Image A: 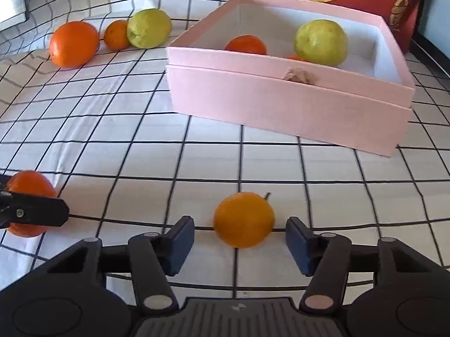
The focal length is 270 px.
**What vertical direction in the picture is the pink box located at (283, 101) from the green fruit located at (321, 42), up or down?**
down

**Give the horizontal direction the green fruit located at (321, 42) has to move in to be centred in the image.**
left

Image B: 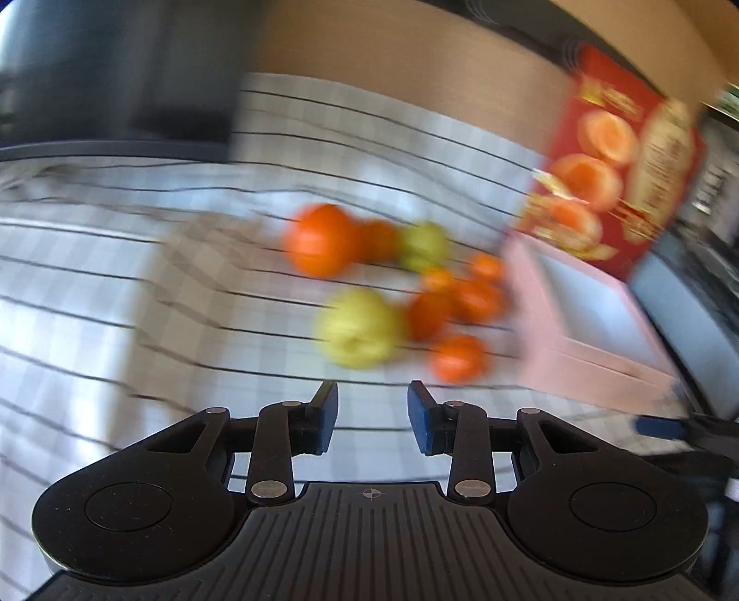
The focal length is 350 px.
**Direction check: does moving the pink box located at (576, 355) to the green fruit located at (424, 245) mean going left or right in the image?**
left

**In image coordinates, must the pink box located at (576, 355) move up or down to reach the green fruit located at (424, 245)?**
up

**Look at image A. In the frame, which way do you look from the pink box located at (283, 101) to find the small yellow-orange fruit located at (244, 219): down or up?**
down

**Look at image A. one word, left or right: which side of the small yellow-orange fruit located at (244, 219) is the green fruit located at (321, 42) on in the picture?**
right

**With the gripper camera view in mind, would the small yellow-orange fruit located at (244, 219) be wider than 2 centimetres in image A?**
yes

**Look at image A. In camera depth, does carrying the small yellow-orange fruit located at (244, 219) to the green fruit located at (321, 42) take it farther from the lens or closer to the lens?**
farther

